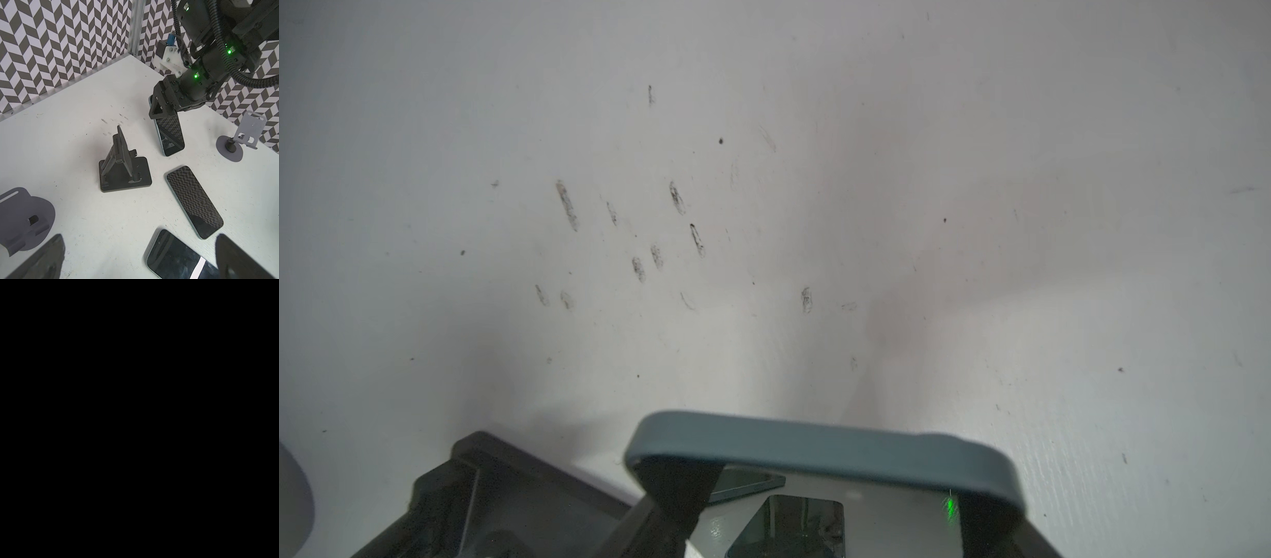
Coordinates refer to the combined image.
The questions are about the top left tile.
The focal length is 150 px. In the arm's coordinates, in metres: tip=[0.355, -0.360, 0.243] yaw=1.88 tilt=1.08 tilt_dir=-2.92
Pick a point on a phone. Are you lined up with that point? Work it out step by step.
Phone: at (169, 135)
Going straight down, the gripper lands at: (116, 259)
Error right in the picture ≈ 0.112 m
Error up in the picture ≈ 0.238 m
Picture right, in the arm's axes = (cos(yaw), sin(yaw)) = (cos(1.88), sin(1.88)) = (-0.304, 0.953)
Picture up, in the arm's axes = (-sin(yaw), cos(yaw)) = (-0.953, -0.304)
Move = error right × picture right + error up × picture up = 0.112 × (-0.304, 0.953) + 0.238 × (-0.953, -0.304) = (-0.261, 0.034) m
Target = tip + move = (0.355, -0.360) + (-0.261, 0.034) = (0.094, -0.326) m
Distance to move = √((-0.261)² + 0.034²) = 0.263 m
Lined up (within 0.02 m)? 0.263 ≥ 0.02, so no
